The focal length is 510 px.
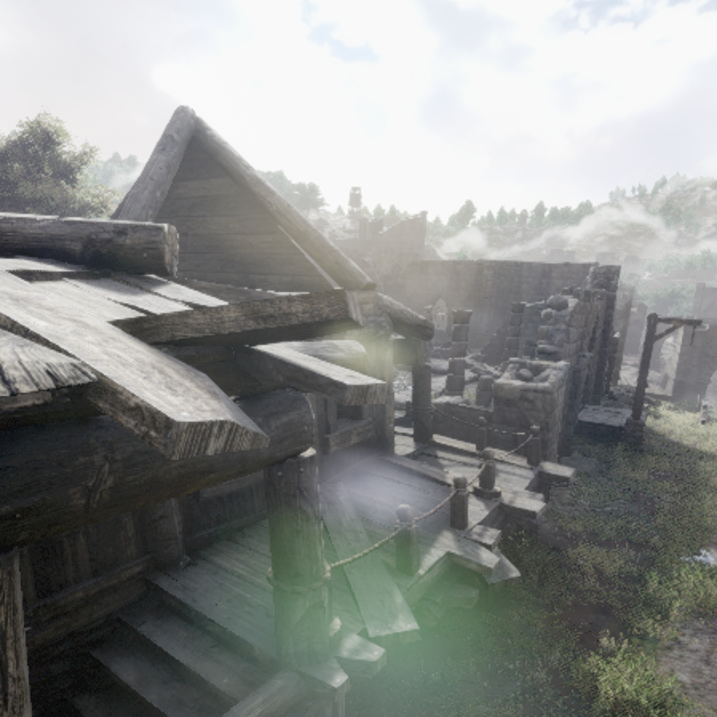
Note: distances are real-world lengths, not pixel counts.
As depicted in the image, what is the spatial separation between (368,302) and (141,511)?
15.9ft

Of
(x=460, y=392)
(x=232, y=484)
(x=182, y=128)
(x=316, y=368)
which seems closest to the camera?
(x=316, y=368)

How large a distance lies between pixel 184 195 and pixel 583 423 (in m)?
16.1

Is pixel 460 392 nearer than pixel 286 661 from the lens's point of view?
No

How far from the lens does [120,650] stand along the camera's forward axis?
4.76 m

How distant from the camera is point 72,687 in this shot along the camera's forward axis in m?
4.58

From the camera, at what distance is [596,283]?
24326 millimetres

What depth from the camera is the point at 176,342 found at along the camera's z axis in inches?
104

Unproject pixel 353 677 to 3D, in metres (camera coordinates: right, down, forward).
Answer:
(-0.06, 4.22, 6.33)

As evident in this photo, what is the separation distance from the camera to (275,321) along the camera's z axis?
2396 mm

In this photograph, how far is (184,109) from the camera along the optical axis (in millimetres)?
10304

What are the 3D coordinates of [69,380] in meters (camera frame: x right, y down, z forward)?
(-1.00, 0.09, 1.80)

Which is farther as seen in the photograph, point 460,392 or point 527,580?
point 460,392

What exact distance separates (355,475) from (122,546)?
4219 millimetres

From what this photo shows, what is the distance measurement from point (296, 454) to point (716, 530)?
11482 millimetres

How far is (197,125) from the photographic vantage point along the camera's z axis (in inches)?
410

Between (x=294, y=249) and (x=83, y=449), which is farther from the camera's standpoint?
(x=294, y=249)

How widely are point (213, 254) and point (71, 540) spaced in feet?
23.1

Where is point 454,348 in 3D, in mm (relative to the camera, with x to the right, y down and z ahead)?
(2940, -227, 15644)

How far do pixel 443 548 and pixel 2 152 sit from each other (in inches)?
762

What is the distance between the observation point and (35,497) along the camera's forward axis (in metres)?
2.18

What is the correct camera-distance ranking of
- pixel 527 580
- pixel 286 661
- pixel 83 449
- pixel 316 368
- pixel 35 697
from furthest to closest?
pixel 527 580, pixel 35 697, pixel 286 661, pixel 316 368, pixel 83 449

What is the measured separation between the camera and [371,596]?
4.96 metres
